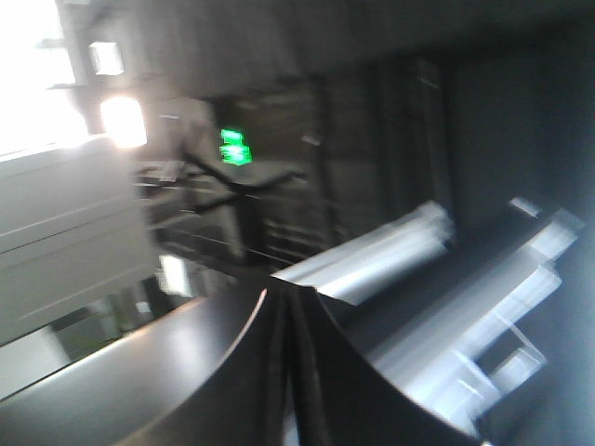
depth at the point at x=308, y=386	7.5 cm
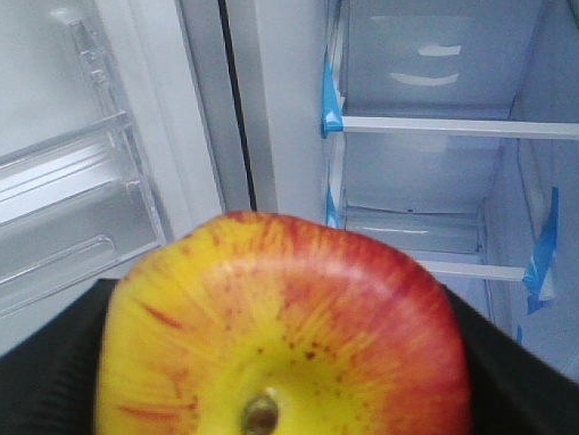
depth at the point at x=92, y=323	9.3 cm
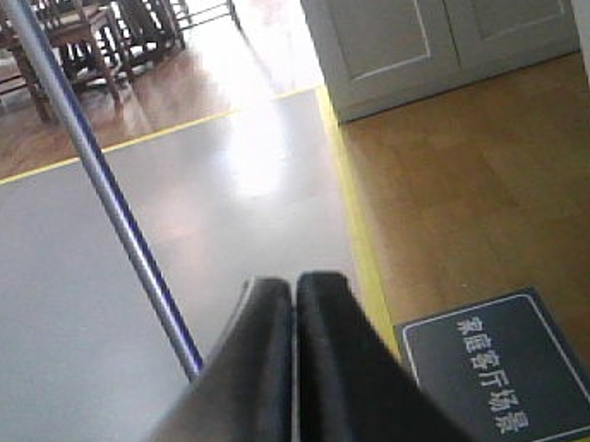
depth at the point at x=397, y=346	175.9 cm
